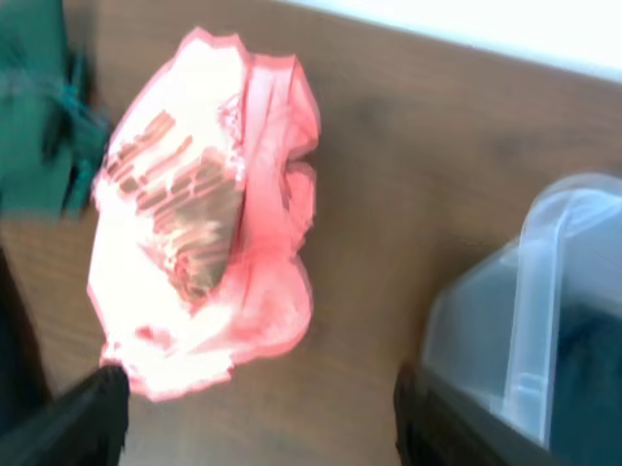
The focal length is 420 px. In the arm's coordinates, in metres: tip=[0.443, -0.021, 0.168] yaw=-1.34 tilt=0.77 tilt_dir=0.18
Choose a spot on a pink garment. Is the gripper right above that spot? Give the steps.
Pink garment: at (201, 295)
Where the gripper would land: (235, 374)
Error right in the image ~ -0.020 m
Error up in the image ~ 0.041 m
Image right, in the arm's axes = (cos(yaw), sin(yaw)) = (cos(-1.34), sin(-1.34)) = (0.229, -0.973)
Image up, in the arm's axes = (-sin(yaw), cos(yaw)) = (0.973, 0.229)
Move = error right * image right + error up * image up = -0.020 * (0.229, -0.973) + 0.041 * (0.973, 0.229) = (0.035, 0.029) m
Target = tip + move = (0.443, -0.021) + (0.035, 0.029) = (0.478, 0.008) m
Distance to move = sqrt(0.035**2 + 0.029**2) = 0.045 m
Lined up (within 0.02 m)? 0.045 >= 0.02, so no
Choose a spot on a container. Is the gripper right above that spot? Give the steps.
Container: at (583, 256)
Where the gripper would land: (235, 374)
Error right in the image ~ 0.163 m
Error up in the image ~ 0.055 m
Image right, in the arm's axes = (cos(yaw), sin(yaw)) = (cos(-1.34), sin(-1.34)) = (0.229, -0.973)
Image up, in the arm's axes = (-sin(yaw), cos(yaw)) = (0.973, 0.229)
Move = error right * image right + error up * image up = 0.163 * (0.229, -0.973) + 0.055 * (0.973, 0.229) = (0.091, -0.146) m
Target = tip + move = (0.443, -0.021) + (0.091, -0.146) = (0.534, -0.167) m
Distance to move = sqrt(0.091**2 + (-0.146)**2) = 0.172 m
Lined up (within 0.02 m)? 0.172 >= 0.02, so no
